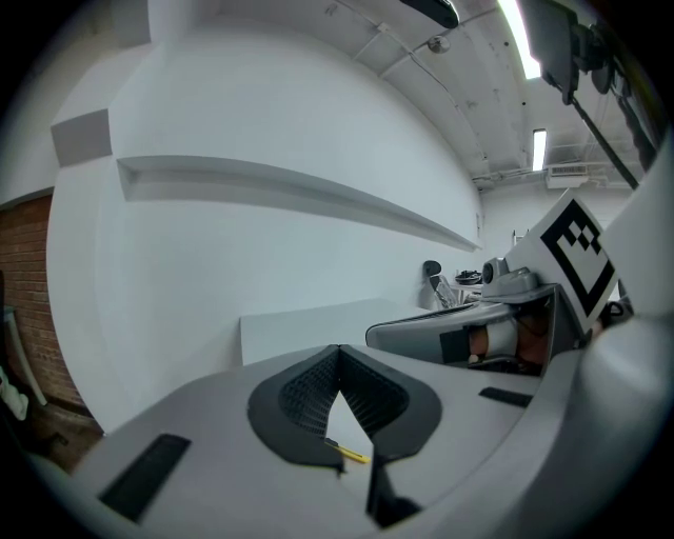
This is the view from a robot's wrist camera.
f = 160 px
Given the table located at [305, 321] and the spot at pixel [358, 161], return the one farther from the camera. spot at pixel [358, 161]
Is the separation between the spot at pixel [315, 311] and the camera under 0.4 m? Nope.
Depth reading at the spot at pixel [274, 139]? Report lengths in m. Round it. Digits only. 0.62
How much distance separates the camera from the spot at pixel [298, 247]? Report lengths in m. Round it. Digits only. 0.88
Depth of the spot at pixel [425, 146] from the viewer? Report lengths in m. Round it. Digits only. 1.45
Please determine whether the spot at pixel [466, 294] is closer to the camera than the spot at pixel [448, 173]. Nope.
